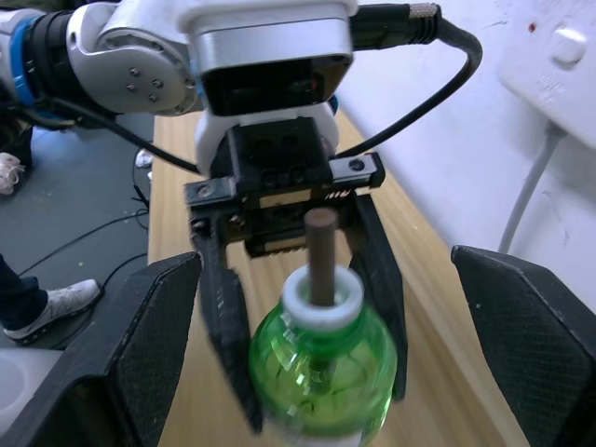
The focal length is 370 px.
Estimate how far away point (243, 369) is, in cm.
11.0
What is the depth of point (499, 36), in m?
0.236
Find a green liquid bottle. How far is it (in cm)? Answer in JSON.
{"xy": [323, 363], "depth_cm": 9.4}
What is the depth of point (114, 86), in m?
0.198
